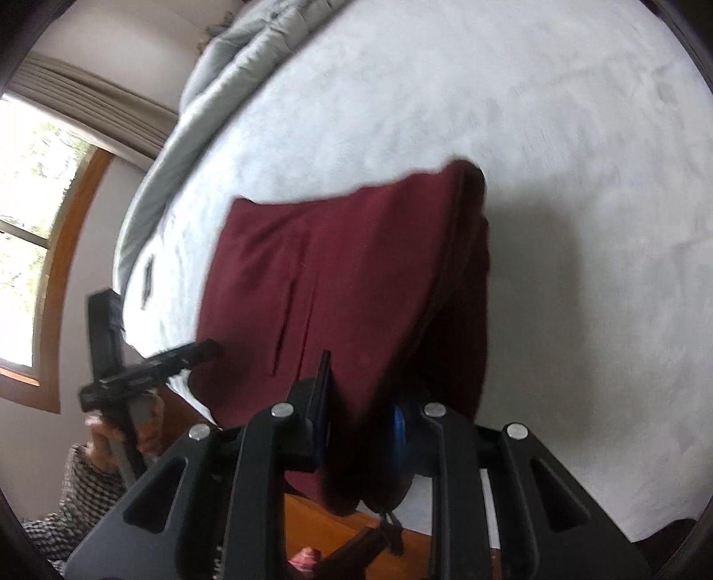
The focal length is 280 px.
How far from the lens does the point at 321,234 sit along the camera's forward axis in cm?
22.1

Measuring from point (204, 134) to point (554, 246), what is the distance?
0.920 m

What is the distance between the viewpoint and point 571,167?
0.493 ft

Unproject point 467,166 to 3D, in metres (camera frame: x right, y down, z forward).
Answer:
(0.051, -0.060, 0.111)

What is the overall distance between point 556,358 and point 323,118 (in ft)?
1.362

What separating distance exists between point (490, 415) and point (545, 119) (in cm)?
25.3

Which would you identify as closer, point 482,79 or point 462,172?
point 462,172

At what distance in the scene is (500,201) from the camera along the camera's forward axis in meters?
0.182

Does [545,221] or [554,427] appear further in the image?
[545,221]

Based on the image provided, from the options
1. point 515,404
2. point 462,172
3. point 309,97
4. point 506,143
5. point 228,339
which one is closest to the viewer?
point 462,172

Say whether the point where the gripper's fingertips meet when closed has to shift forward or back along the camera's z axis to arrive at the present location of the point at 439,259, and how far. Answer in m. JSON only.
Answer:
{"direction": "back", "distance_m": 0.027}

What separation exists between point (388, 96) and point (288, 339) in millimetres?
316

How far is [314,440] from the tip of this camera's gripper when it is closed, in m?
0.063

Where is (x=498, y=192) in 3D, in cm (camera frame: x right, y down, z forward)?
(11.0, -8.0, 18.5)

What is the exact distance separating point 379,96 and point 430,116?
0.107m

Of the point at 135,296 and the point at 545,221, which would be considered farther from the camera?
the point at 135,296

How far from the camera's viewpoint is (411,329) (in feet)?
0.317

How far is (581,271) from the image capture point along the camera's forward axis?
0.138 m

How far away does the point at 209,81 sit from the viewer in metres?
0.745

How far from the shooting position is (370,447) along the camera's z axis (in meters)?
0.092

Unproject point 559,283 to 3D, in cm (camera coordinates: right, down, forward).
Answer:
(13.4, -0.7, 14.7)

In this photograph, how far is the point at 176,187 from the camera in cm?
69.6

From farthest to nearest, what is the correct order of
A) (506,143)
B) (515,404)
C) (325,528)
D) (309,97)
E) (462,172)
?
1. (325,528)
2. (309,97)
3. (506,143)
4. (515,404)
5. (462,172)

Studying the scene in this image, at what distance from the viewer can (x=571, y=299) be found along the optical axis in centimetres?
14.0

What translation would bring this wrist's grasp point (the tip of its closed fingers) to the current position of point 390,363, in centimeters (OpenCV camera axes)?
(1.0, -1.2, -3.6)

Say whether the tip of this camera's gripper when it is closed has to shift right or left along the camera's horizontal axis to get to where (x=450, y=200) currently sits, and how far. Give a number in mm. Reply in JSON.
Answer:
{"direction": "right", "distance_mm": 38}

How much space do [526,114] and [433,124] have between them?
0.098 meters
